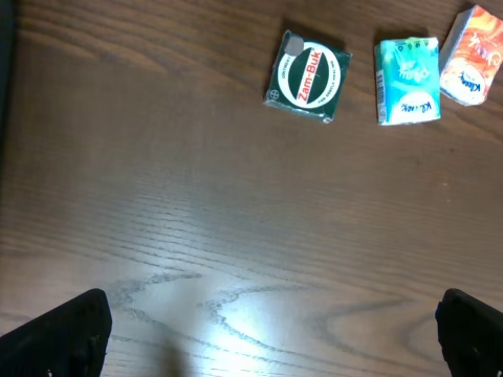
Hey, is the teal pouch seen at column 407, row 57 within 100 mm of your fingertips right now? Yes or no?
No.
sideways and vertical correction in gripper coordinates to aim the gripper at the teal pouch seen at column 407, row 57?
121 mm right, 46 mm up.
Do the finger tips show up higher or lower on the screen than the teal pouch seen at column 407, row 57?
Lower.
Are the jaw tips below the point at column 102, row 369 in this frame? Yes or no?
No.
